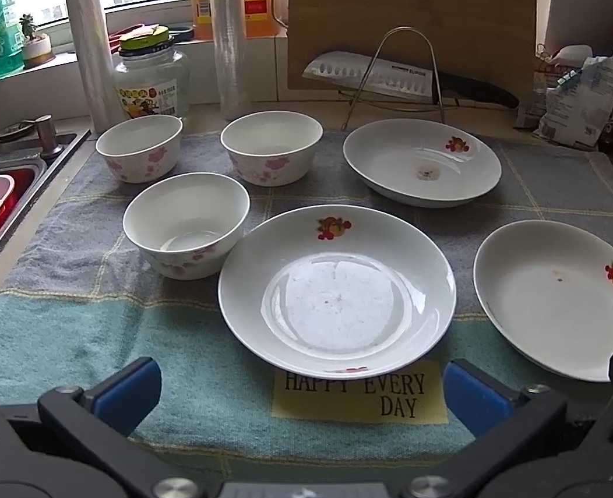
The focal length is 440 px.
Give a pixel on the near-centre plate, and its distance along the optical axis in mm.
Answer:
[337, 289], 359 mm

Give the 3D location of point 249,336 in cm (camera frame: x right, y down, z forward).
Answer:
(-4.0, 6.1, 29.8)

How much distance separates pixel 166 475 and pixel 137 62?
0.597 m

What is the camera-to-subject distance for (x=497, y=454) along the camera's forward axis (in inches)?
2.67

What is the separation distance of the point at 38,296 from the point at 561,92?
2.343ft

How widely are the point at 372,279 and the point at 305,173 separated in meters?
0.169

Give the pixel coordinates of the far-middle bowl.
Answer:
(271,147)

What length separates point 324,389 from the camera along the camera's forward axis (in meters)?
0.294

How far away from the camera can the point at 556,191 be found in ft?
1.568

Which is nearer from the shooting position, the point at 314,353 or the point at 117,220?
the point at 314,353

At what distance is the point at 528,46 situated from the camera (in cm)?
51.8

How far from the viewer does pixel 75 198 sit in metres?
0.475

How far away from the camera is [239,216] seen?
1.235ft

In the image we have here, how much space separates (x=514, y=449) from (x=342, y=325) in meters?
0.263

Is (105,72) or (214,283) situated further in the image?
(105,72)

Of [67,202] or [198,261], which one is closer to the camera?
[198,261]

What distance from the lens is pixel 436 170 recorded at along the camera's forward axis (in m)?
0.495

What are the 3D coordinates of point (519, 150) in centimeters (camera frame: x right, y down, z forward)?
(30.1, -14.0, 55.2)

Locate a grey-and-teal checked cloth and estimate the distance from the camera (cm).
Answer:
(63,299), 35.8 cm

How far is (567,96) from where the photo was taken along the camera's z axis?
533 mm
